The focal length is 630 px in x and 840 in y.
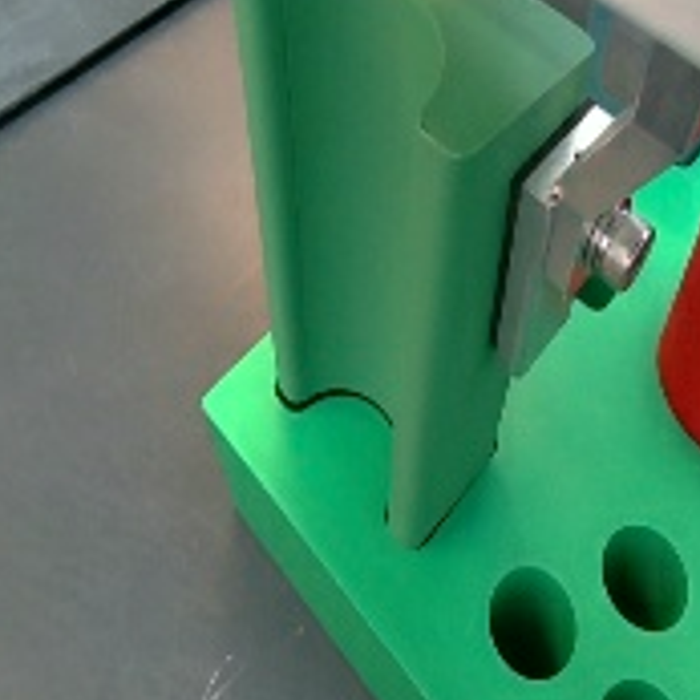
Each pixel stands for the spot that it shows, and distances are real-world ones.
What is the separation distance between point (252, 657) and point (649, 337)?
14.9cm

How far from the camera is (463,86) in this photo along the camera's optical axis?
10.4cm

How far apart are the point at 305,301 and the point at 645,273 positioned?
0.381 feet

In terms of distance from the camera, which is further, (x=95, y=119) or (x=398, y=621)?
(x=95, y=119)

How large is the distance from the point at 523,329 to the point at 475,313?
12mm

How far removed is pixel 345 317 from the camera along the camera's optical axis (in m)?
0.176

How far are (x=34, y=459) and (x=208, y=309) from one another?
80 millimetres

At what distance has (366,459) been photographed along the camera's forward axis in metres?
0.180

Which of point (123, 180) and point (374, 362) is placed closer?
point (374, 362)

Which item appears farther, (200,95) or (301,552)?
(200,95)

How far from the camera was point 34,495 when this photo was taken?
24.1cm

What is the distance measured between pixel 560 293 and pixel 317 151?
61 millimetres

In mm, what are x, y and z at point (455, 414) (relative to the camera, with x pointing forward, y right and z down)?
(143, 24, 11)

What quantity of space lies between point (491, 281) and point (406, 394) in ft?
0.087

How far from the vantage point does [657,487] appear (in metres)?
0.170

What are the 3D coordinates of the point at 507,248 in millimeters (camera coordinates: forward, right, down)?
(122, 31, -15)

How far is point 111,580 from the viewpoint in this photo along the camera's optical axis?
0.223 m

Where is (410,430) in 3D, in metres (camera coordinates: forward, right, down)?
(0.142, 0.014, 0.014)

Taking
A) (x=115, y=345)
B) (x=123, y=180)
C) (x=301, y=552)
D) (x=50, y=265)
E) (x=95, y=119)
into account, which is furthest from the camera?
(x=95, y=119)

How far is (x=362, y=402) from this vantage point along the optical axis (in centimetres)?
19.0

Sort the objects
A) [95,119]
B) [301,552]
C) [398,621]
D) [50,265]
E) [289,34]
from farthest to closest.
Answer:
1. [95,119]
2. [50,265]
3. [301,552]
4. [398,621]
5. [289,34]

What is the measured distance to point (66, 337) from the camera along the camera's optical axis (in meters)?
0.276

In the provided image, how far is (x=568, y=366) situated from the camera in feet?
0.627
